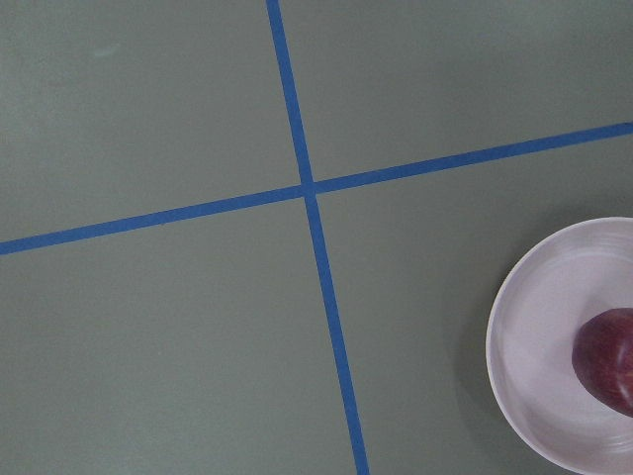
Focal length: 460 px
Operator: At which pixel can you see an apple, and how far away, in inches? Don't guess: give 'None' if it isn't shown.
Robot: <608, 359>, 12 inches
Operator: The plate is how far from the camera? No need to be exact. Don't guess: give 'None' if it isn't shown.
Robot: I'd say 15 inches.
